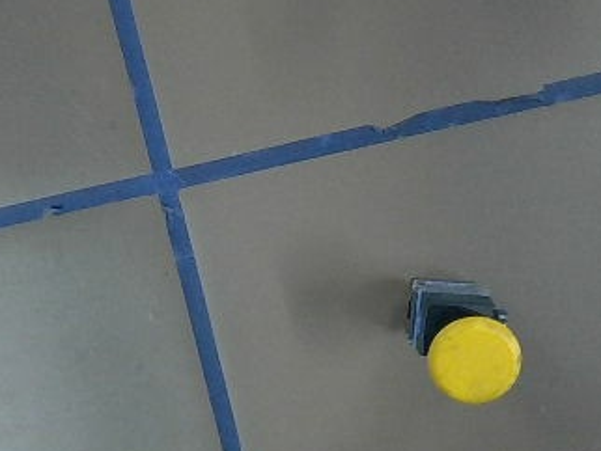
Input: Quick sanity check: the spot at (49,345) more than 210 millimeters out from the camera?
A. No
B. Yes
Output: B.
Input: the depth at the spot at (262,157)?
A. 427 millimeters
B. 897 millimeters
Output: A.
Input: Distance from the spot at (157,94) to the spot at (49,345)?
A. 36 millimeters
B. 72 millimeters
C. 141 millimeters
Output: C.
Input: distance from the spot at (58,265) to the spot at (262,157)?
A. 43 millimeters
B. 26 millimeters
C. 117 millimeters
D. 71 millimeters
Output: C.
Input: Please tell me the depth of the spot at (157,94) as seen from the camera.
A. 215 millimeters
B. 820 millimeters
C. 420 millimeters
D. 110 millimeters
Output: C.
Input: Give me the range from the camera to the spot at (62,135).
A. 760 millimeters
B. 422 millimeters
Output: B.
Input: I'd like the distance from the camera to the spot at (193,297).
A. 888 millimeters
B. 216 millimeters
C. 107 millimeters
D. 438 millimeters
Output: D.
